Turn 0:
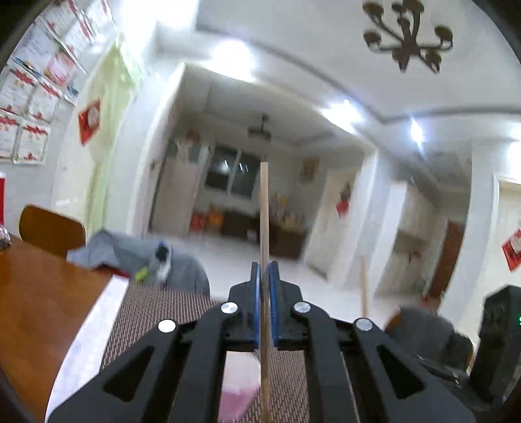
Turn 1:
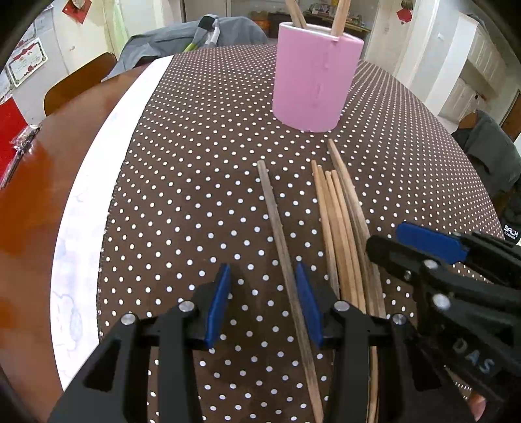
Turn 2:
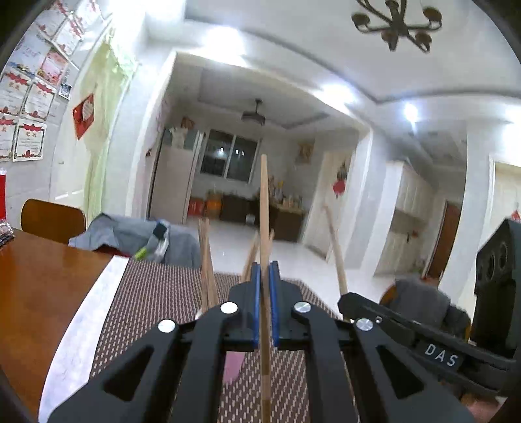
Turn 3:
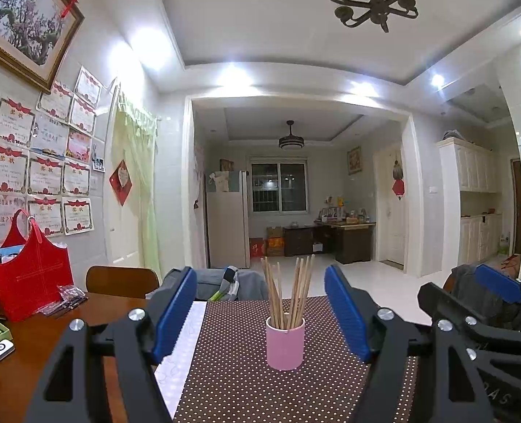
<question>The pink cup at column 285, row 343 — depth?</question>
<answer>That's 0.38 meters.</answer>
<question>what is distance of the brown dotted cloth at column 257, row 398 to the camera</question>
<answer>Depth: 0.30 meters.</answer>
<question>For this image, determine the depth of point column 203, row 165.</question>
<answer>It's about 3.72 meters away.</answer>
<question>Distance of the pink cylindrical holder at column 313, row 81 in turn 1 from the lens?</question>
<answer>0.14 meters or so.</answer>
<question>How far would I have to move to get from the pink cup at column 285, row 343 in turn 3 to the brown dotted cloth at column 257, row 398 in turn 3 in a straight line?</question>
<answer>approx 0.12 meters</answer>
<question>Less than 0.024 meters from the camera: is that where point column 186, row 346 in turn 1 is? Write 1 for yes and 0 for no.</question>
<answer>0</answer>
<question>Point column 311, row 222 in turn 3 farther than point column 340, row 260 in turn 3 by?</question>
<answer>Roughly 1.31 meters.</answer>
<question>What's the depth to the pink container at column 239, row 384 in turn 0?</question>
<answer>I'd estimate 0.18 meters.</answer>
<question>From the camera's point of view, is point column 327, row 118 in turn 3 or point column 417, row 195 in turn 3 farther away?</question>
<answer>It would be point column 327, row 118 in turn 3.</answer>
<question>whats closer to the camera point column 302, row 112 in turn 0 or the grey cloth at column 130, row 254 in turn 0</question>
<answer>Should be the grey cloth at column 130, row 254 in turn 0.</answer>
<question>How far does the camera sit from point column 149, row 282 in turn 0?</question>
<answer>Its depth is about 0.54 meters.</answer>
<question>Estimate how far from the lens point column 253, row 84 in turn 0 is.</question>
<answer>Around 2.06 meters.</answer>
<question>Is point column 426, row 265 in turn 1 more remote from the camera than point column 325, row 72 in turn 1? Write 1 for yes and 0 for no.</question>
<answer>0</answer>
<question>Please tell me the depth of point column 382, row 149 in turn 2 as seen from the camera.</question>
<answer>Estimated at 2.94 meters.</answer>
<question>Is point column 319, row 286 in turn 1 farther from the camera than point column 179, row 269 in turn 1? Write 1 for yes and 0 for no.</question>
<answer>0</answer>
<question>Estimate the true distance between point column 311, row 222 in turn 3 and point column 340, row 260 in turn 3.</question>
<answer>The distance is about 1.49 meters.</answer>
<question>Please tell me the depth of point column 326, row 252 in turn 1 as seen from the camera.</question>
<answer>That's 0.13 meters.</answer>
